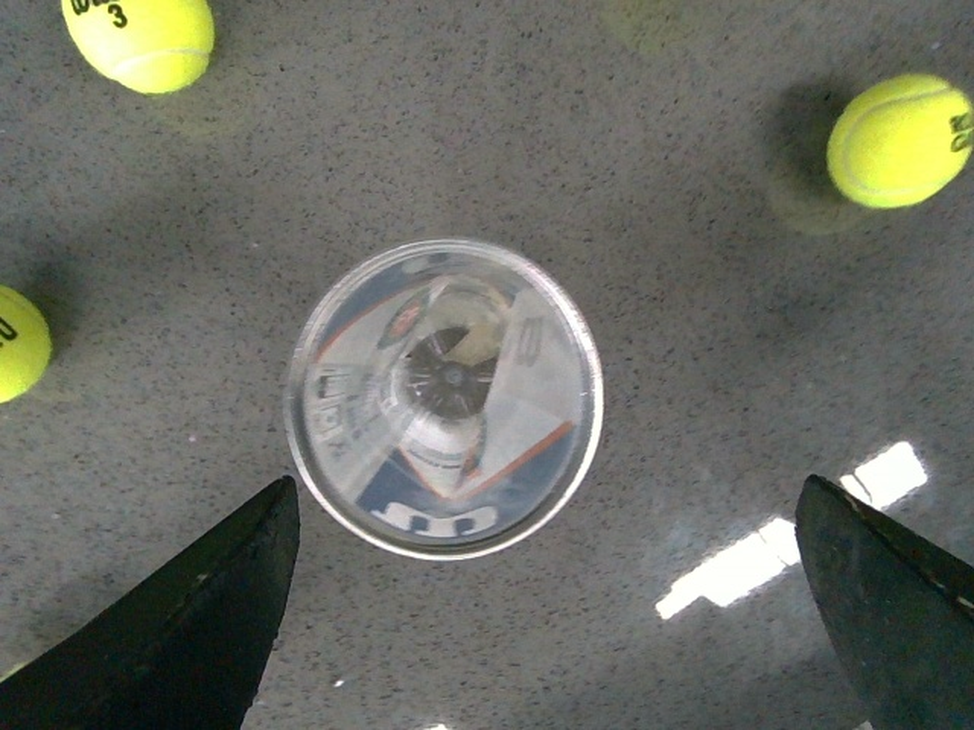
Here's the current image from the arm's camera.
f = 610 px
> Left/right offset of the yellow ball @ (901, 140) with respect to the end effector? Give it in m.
0.201 metres right, approximately.
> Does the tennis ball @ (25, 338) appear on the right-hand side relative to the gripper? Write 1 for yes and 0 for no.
0
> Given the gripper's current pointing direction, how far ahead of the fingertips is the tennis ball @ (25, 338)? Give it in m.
0.197 metres ahead.
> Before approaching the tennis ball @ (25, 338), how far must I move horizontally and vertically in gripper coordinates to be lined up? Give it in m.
It's 0.243 metres left and 0.068 metres down.
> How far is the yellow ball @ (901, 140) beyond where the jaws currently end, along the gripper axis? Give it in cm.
Looks like 24.3 centimetres.
